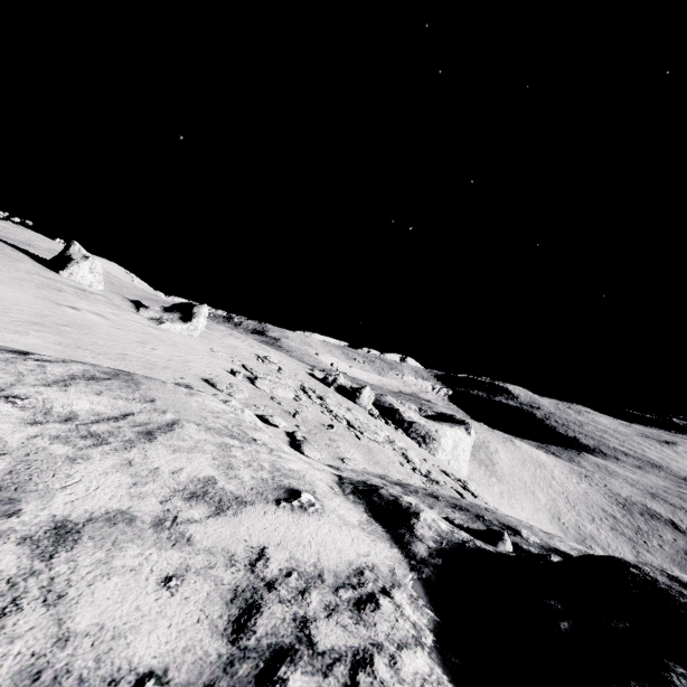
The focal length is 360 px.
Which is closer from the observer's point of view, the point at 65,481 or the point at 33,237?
the point at 65,481

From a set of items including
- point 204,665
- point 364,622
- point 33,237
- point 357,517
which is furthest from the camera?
point 33,237

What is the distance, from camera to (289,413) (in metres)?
19.1

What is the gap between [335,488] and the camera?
8.53 meters

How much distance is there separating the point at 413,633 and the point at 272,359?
28.5m

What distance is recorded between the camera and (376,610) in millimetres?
4691

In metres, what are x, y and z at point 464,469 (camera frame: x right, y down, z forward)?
(18.22, 18.96, 53.36)

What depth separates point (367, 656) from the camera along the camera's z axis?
3.98m

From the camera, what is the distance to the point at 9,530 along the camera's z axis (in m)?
4.10

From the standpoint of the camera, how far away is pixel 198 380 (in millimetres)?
15860

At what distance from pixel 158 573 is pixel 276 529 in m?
1.87

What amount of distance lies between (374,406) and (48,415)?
42.0 metres

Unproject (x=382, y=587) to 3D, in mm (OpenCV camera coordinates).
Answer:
(568, 3581, 5213)

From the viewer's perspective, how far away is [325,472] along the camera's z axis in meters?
9.92

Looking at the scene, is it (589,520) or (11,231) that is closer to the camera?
(11,231)

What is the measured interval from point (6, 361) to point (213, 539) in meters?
6.83

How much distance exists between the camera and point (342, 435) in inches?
837

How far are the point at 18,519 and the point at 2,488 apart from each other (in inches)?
26.2

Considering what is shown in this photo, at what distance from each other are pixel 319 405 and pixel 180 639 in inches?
891

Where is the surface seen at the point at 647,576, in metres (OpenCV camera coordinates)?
(5.37, 4.14, 6.26)

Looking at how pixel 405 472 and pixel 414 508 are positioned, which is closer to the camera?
pixel 414 508

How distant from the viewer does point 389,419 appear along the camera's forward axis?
1798 inches

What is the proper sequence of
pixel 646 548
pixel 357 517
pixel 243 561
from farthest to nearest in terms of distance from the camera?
pixel 646 548
pixel 357 517
pixel 243 561
